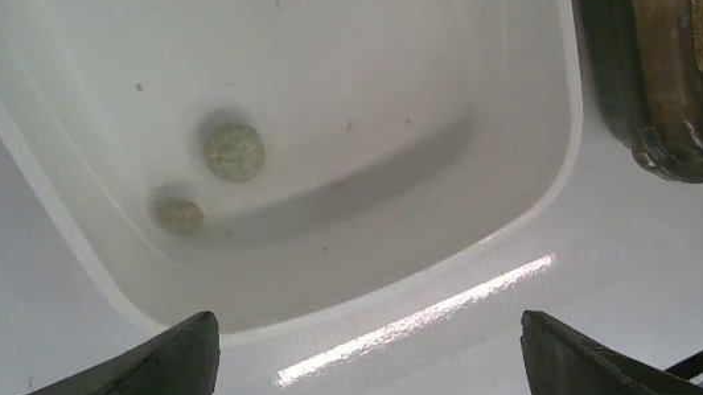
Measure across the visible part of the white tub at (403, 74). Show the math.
Real size ≈ 28.2 cm
Edges: (5, 142), (576, 142)
Apparent size = 576 - 5 = 571 px
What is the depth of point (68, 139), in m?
0.268
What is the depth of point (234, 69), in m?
0.303
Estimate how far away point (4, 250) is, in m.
0.300
